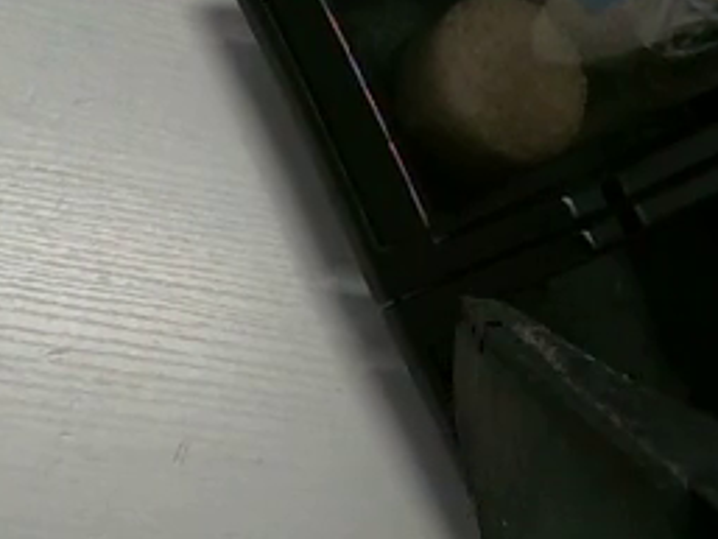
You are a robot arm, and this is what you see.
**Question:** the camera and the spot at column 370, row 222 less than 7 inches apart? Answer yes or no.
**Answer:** No

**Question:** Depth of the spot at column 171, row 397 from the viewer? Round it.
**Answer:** 13 inches

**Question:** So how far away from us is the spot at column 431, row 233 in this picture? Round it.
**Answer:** 13 inches

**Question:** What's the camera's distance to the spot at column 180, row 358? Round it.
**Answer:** 14 inches

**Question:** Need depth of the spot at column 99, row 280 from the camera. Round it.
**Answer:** 13 inches

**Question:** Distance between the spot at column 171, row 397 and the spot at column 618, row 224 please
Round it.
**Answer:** 6 inches

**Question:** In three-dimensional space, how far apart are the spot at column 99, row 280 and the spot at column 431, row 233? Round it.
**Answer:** 4 inches

